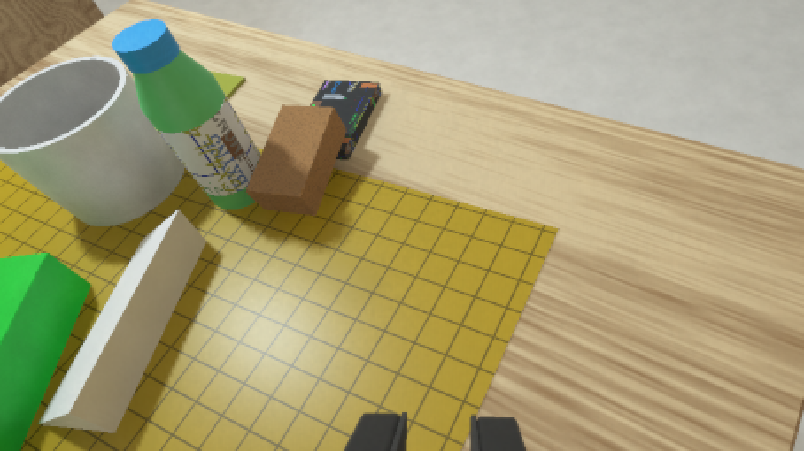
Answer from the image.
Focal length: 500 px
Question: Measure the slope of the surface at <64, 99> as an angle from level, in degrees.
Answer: 88°

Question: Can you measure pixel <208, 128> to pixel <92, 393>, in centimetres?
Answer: 15.9cm

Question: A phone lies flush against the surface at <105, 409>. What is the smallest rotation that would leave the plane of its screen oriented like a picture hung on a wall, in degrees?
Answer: 0°

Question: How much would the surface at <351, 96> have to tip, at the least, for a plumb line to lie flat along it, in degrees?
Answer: 90°

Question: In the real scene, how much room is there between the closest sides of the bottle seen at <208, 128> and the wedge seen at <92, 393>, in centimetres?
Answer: 2.8cm

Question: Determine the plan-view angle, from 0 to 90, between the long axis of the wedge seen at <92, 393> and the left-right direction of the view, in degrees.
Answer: 80°

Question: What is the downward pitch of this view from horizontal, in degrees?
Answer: 49°

